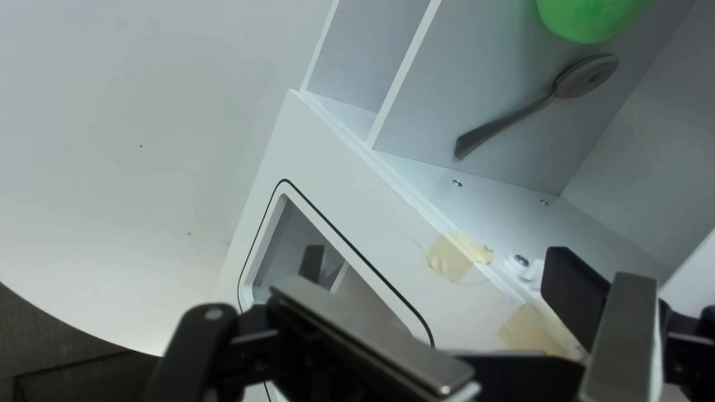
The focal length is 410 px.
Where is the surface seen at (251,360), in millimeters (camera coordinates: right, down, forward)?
(-28, 41, 106)

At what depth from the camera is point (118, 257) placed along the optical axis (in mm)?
432

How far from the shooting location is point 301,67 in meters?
0.413

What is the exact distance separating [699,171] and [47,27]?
0.528 metres

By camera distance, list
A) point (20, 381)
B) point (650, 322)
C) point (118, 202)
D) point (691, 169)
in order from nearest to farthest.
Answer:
1. point (650, 322)
2. point (691, 169)
3. point (118, 202)
4. point (20, 381)

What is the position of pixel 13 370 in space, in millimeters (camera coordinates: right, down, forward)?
(-1101, 532, 1304)

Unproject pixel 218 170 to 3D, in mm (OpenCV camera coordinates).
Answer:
(-149, -35, 431)

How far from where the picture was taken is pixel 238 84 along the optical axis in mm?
390

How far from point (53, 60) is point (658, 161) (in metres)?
0.511

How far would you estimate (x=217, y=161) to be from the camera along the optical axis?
1.392 feet

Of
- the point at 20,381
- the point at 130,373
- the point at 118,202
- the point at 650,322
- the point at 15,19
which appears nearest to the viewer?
the point at 650,322

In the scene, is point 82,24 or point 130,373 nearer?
point 82,24

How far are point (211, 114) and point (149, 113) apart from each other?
5.4 cm

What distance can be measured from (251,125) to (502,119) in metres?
0.247

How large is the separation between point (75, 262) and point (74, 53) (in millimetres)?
211

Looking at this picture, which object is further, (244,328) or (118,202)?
(118,202)

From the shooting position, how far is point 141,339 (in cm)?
50.8

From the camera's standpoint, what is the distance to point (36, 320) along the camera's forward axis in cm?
124.2

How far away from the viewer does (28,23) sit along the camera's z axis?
0.294m

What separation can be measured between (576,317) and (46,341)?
5.359ft

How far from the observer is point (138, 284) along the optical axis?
1.517ft

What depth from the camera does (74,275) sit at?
16.51 inches

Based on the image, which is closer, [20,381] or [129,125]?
[129,125]
